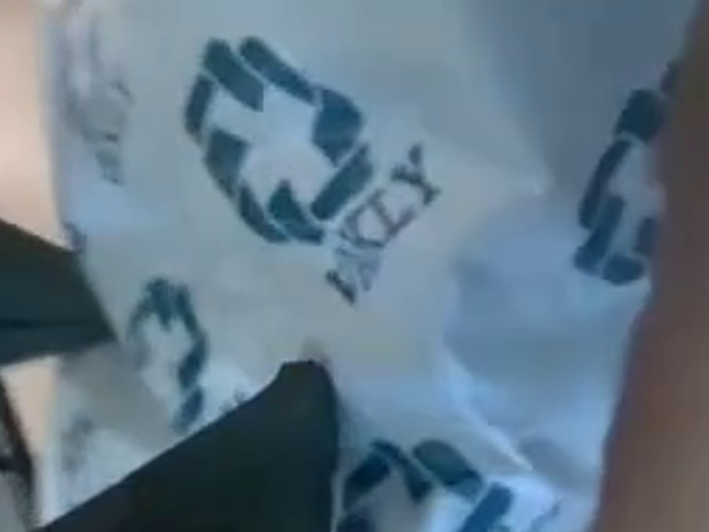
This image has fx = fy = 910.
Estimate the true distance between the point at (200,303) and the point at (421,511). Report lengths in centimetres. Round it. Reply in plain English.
Going straight from the point at (200,303) to the point at (421,511) covers 4 cm.
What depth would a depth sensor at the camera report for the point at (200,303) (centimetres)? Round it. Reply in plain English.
The point at (200,303) appears at a camera distance of 13 cm.
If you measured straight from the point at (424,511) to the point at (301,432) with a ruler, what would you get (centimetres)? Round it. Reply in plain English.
The real-world distance between the point at (424,511) and the point at (301,432) is approximately 3 cm.
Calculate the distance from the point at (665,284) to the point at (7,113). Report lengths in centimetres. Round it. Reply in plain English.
The distance separating the point at (665,284) and the point at (7,113) is roughly 27 cm.
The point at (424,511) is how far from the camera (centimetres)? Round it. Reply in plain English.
The camera is separated from the point at (424,511) by 11 cm.
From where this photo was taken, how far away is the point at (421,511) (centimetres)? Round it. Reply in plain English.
The camera is separated from the point at (421,511) by 11 cm.
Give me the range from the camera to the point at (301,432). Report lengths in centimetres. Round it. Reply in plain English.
The camera depth at the point at (301,432) is 9 cm.
